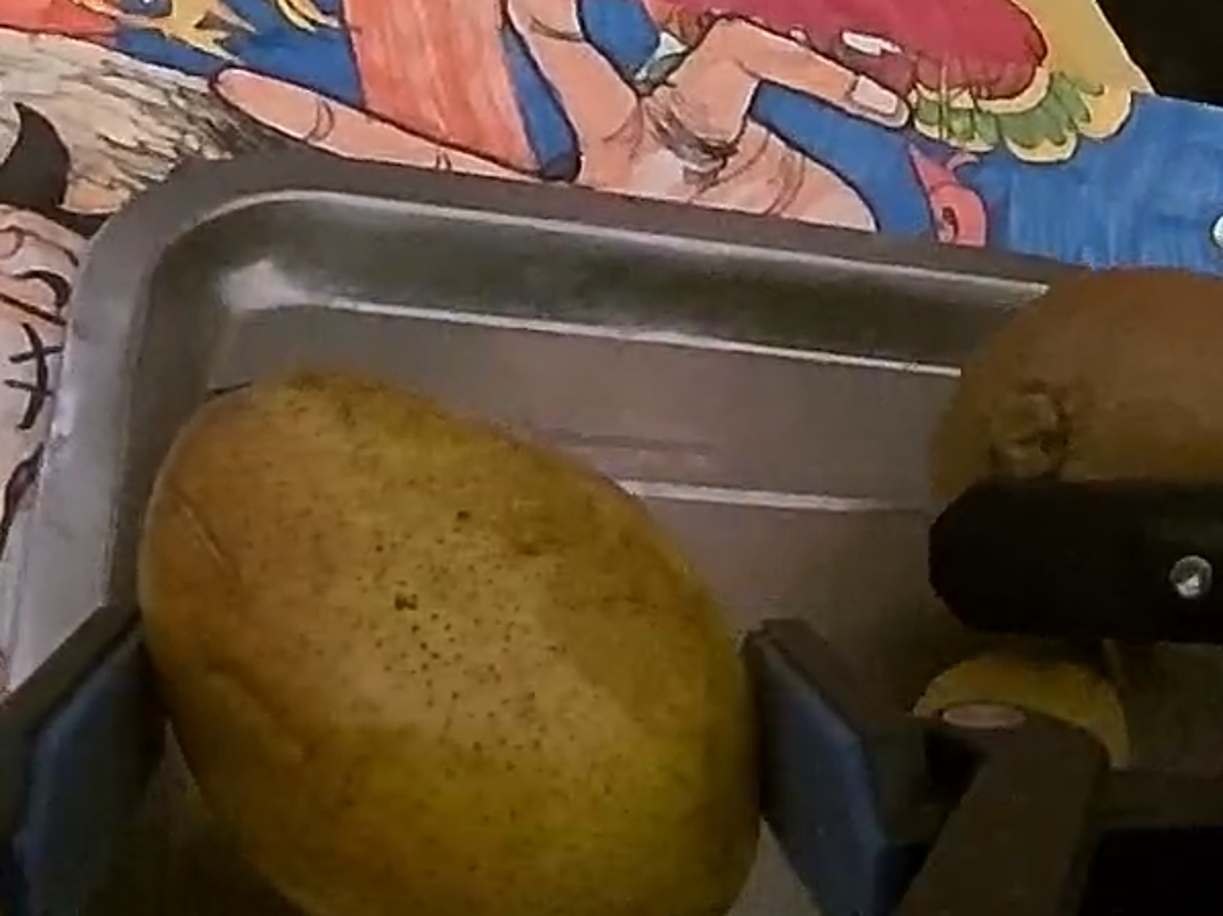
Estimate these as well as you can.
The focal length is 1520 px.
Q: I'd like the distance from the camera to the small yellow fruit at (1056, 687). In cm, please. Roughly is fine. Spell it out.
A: Eighteen centimetres.
